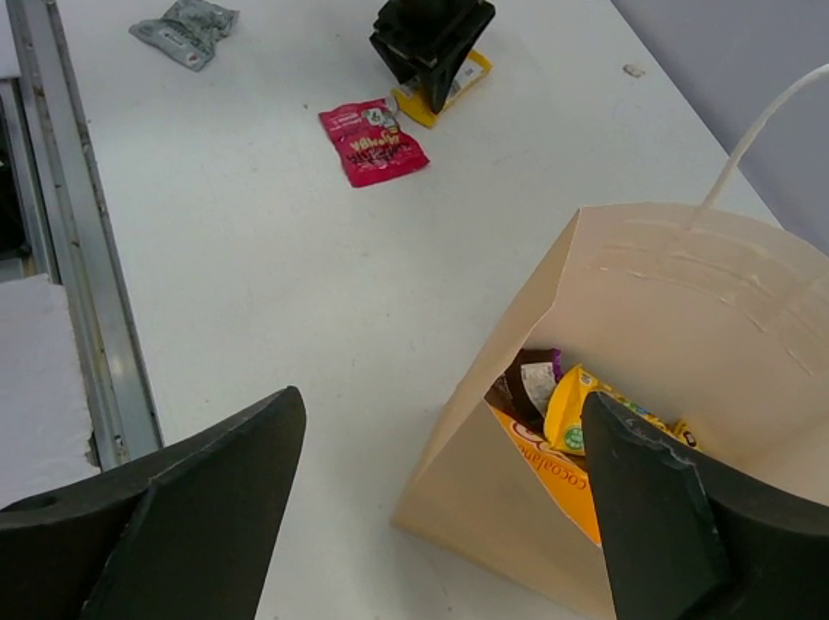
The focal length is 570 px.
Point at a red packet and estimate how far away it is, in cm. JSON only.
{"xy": [376, 152], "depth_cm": 59.2}
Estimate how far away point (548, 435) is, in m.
0.38
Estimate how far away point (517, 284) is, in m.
0.56
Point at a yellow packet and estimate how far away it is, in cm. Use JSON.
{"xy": [561, 478], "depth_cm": 30.2}
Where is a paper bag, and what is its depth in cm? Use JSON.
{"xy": [739, 332], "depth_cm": 33.8}
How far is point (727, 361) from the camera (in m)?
0.35
